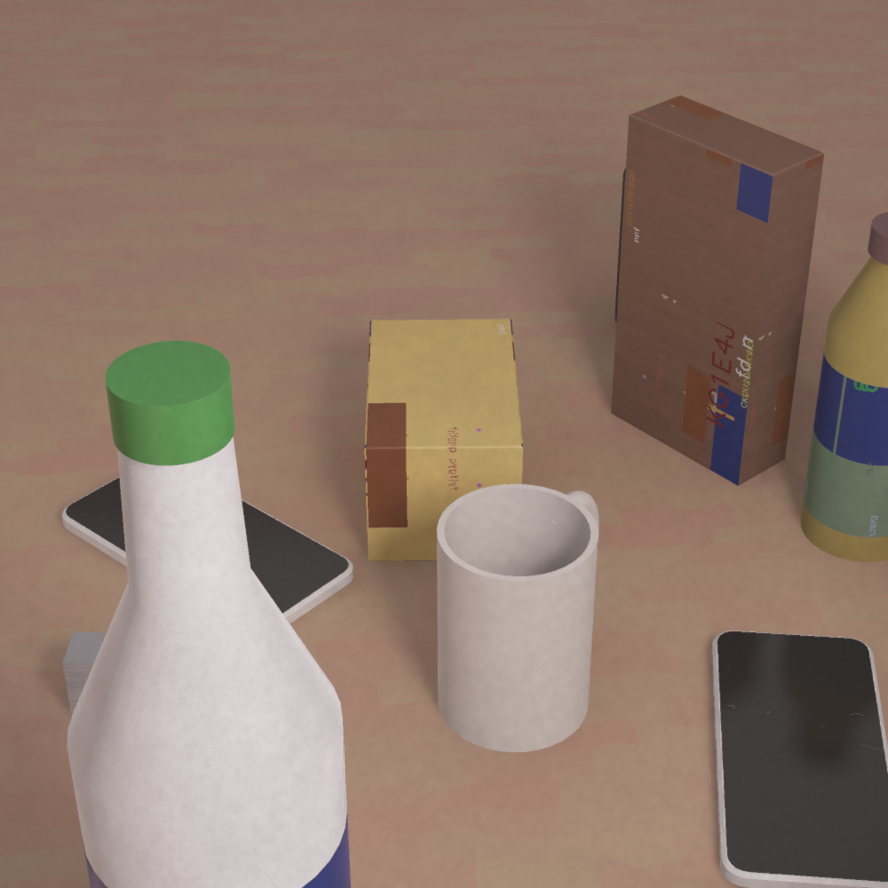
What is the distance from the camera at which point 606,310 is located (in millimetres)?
1051

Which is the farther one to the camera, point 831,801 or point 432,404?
point 432,404

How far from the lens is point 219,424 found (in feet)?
1.386

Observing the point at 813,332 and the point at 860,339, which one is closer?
the point at 860,339

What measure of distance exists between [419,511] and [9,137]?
0.579m

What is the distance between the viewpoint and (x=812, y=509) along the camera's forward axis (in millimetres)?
853

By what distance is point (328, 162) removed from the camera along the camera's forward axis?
1.222m

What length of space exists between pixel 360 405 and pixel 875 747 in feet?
1.169

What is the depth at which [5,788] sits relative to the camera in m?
0.726

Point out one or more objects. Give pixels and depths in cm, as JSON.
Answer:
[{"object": "mug", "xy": [516, 622], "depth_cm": 70.2}]

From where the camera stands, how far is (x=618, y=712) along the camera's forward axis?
2.500 feet

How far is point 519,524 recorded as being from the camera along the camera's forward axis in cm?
75.3

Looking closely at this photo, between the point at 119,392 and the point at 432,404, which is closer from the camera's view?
the point at 119,392

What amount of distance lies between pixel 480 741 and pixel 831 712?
15.0 centimetres

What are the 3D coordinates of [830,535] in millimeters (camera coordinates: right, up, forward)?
(187, -44, 848)

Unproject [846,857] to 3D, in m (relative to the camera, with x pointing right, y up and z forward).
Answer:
(0.156, -0.160, 0.682)

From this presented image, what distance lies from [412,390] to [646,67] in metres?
0.600

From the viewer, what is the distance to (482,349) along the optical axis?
885mm
